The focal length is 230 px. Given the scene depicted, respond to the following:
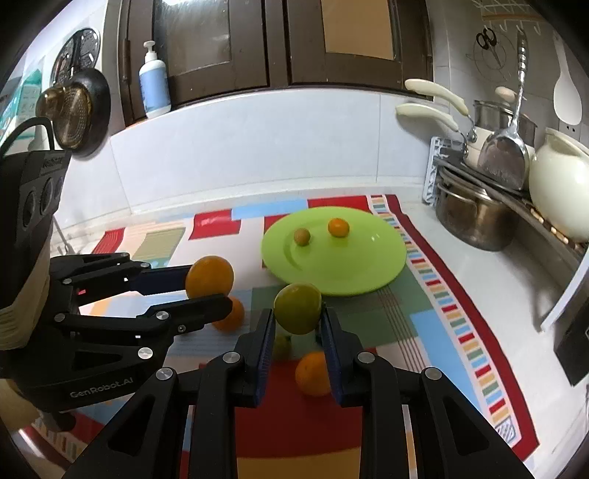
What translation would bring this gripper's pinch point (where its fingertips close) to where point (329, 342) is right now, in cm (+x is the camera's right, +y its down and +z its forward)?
(1.2, 0.1, -3.8)

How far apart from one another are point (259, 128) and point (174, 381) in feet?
1.39

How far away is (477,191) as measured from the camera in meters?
0.28

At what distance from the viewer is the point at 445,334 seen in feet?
0.69

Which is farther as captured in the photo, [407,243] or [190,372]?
[407,243]

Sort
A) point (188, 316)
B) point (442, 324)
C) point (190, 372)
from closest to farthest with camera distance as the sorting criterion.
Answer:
point (190, 372) < point (188, 316) < point (442, 324)

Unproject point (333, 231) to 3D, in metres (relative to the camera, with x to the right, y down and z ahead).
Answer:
(0.056, -0.035, 0.359)

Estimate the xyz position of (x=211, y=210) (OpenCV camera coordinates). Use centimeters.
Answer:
(-18.4, -9.0, 44.8)

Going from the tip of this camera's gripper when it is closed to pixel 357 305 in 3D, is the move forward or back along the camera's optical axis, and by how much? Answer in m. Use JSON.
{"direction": "forward", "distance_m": 0.131}

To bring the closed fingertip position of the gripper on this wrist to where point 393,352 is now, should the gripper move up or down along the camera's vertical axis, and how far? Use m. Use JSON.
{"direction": "down", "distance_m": 0.066}

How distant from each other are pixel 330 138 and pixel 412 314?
0.34 meters

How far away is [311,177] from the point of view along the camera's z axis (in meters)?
0.45

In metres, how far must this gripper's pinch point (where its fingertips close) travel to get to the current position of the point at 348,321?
0.13

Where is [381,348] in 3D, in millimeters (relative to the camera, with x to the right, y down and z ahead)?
(87, 98, 211)

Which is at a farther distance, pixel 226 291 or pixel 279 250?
pixel 279 250

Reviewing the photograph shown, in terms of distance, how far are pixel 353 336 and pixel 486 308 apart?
0.27 m

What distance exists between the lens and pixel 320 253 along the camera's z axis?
336mm

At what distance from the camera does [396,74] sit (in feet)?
1.18

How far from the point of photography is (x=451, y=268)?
29.6 centimetres

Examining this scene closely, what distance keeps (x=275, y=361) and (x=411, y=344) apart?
0.474 ft

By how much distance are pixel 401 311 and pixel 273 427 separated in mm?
191

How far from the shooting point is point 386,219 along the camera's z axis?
0.41m

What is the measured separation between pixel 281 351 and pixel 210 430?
164mm

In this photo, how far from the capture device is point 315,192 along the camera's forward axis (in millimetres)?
449

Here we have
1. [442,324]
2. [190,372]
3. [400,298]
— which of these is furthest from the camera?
[400,298]

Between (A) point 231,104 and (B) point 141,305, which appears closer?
(B) point 141,305

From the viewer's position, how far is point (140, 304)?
269 millimetres
